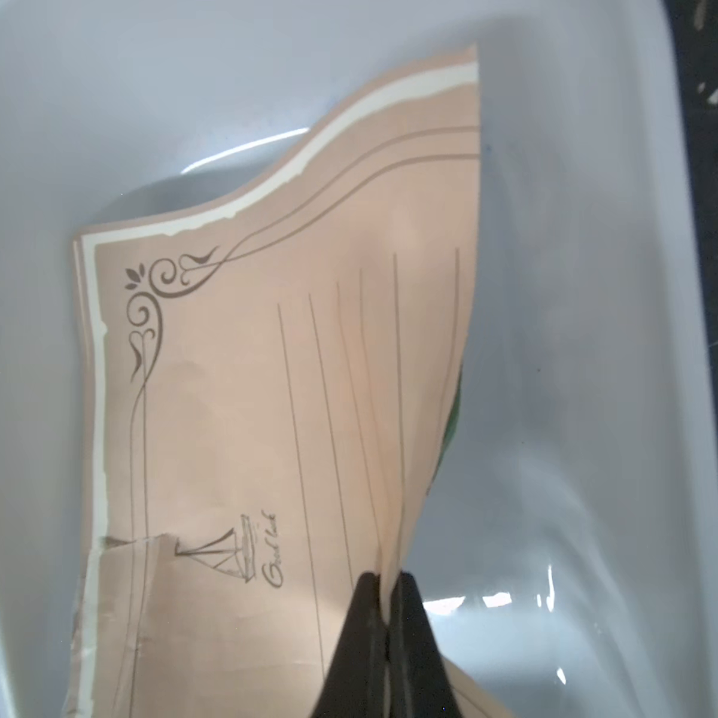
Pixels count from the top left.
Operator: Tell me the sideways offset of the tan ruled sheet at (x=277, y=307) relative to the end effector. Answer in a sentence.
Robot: In the left-right direction, the tan ruled sheet at (x=277, y=307) is displaced from the claw by 35 mm left.
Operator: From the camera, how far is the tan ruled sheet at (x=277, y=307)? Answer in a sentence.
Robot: From the lens, the tan ruled sheet at (x=277, y=307) is about 121 mm away.
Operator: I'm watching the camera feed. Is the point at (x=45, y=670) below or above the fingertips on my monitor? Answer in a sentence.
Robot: In the shot, the point at (x=45, y=670) is below the fingertips.
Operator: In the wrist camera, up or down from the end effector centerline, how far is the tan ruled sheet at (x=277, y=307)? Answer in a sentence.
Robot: The up/down offset of the tan ruled sheet at (x=277, y=307) from the tool axis, in the end effector's frame, is 48 mm up.
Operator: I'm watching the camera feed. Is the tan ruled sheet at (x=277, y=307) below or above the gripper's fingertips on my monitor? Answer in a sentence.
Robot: In the camera image, the tan ruled sheet at (x=277, y=307) is above the gripper's fingertips.
